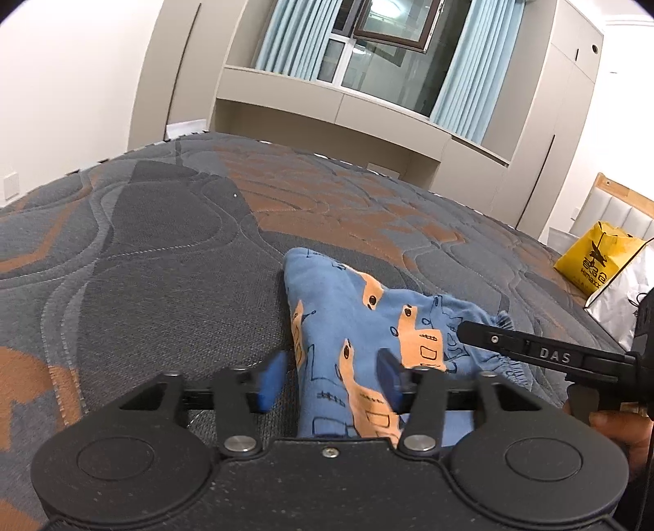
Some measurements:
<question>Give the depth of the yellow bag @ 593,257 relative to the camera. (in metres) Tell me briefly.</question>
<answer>Its depth is about 0.7 meters.</answer>
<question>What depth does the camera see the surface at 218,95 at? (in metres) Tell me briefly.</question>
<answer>It's 1.4 meters away.</answer>
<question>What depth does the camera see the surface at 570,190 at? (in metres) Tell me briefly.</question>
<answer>About 1.7 meters.</answer>
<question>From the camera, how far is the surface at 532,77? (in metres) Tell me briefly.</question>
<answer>It's 1.4 meters away.</answer>
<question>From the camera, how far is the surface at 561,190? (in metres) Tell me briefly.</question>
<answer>Maybe 1.7 meters.</answer>
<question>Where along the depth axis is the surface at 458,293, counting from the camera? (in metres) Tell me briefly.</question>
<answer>Its depth is about 0.4 meters.</answer>
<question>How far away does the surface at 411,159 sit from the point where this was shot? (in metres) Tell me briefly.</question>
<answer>Around 2.0 meters.</answer>
